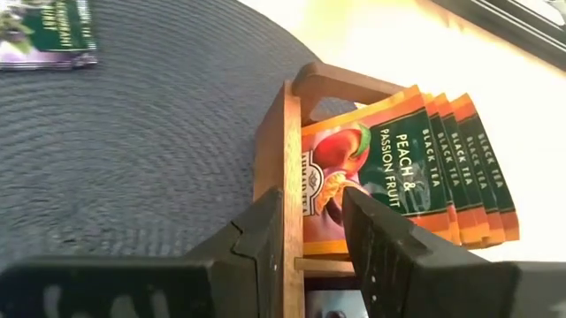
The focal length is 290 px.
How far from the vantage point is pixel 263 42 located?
209 millimetres

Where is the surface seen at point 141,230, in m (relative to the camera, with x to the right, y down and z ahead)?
(-0.064, 0.033, 0.129)

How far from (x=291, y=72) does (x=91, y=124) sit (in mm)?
127

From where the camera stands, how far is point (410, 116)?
12.5cm

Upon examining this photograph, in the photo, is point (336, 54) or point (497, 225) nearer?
point (497, 225)

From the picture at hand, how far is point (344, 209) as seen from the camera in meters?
0.101

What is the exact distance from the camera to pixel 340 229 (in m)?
0.115

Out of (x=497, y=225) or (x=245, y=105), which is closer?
(x=497, y=225)

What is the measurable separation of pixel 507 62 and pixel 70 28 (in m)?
0.437

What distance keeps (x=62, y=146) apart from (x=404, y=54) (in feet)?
0.909

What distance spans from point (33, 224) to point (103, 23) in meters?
0.118

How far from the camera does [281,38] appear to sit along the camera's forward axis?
0.716 feet

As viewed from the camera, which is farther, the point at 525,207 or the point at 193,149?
the point at 525,207

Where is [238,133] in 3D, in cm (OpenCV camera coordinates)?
(-2.6, -1.4, 16.8)

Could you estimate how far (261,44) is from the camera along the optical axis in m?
0.207

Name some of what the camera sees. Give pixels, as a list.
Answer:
- brown wooden tray [279, 168]

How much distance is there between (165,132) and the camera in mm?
153

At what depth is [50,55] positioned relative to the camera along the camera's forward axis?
0.146 meters
